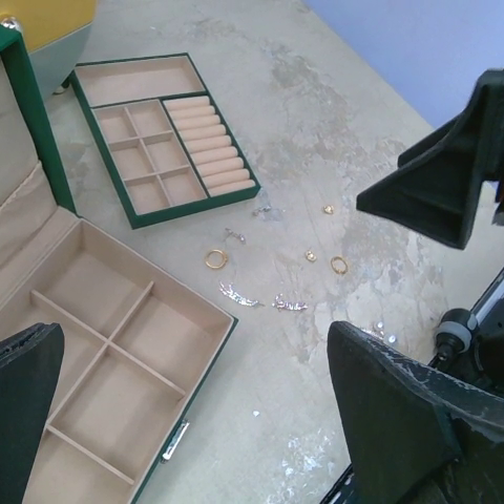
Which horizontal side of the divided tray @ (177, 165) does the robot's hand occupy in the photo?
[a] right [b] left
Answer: [a] right
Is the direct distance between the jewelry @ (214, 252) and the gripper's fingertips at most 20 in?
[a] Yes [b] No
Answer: [a] Yes
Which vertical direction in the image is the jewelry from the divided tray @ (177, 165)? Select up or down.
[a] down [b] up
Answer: [a] down
